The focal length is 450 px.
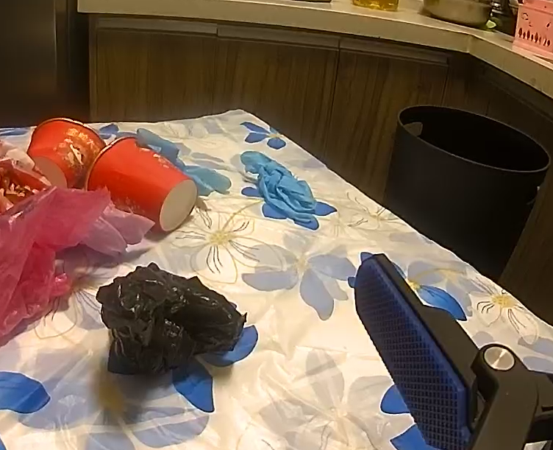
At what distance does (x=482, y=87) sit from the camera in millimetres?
994

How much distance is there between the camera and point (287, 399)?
0.28 meters

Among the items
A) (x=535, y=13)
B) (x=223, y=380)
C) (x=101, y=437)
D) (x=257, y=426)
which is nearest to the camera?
(x=101, y=437)

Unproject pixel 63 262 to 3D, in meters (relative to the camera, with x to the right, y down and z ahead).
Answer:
(-0.166, 0.034, 0.333)

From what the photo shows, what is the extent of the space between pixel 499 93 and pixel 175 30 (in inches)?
30.41

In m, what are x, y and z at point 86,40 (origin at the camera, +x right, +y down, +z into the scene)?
(-0.473, -0.462, 1.008)

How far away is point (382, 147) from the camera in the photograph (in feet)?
3.80

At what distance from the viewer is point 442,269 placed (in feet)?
1.41

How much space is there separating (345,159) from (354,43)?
0.30 m

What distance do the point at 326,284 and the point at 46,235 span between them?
0.732ft

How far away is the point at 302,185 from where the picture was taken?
0.48 meters

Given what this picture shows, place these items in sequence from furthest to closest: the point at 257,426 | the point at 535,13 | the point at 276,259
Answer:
the point at 535,13 > the point at 276,259 > the point at 257,426

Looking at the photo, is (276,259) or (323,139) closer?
(276,259)

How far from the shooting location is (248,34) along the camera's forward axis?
0.99m

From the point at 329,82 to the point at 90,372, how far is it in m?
0.94

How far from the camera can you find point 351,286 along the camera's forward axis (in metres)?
0.39

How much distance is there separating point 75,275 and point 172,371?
114 millimetres

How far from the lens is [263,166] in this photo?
505 mm

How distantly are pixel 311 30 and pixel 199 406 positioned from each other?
92.6cm

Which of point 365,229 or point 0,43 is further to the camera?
point 0,43

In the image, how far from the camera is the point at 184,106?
107.0 centimetres

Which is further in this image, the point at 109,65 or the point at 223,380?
the point at 109,65

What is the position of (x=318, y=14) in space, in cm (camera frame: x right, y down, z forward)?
(11.3, -46.8, 95.8)
